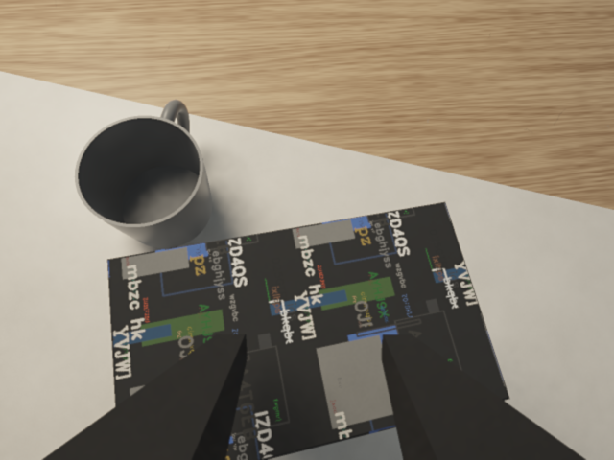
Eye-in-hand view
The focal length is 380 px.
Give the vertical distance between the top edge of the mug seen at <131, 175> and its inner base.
62 mm.
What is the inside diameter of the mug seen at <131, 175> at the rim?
76 mm.
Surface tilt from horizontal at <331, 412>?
0°.
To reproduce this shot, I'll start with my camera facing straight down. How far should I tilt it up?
18°.
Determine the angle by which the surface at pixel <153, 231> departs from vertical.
3°.
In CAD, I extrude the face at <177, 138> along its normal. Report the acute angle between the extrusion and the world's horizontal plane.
3°.
